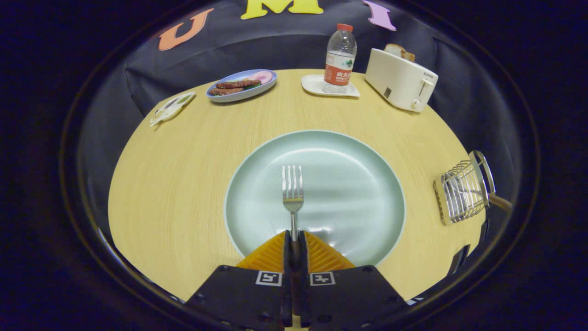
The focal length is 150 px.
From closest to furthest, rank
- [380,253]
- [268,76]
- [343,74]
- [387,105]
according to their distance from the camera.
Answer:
1. [380,253]
2. [343,74]
3. [387,105]
4. [268,76]

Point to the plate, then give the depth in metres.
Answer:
[367, 184], 0.173 metres

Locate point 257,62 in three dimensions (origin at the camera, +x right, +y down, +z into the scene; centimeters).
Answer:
(-17.0, -51.2, 44.5)

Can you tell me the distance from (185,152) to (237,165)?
0.416 feet

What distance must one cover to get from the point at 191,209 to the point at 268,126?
0.20 metres

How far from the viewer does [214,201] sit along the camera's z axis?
6.41 inches

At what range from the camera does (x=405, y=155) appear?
0.675 ft

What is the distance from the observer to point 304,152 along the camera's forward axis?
0.20 metres

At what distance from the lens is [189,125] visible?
259 mm

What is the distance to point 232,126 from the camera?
245 millimetres

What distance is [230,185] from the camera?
0.480 ft

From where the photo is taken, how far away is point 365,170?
0.18 metres

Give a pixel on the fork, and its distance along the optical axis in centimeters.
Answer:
[292, 191], 16.9 centimeters

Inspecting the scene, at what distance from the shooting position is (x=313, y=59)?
1.512ft

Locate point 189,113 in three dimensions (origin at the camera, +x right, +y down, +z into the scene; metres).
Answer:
(-0.296, -0.171, 0.292)

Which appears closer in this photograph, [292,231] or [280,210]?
[292,231]

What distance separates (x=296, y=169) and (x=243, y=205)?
82 millimetres

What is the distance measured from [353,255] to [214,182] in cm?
20.0

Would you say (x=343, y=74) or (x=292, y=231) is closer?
(x=292, y=231)
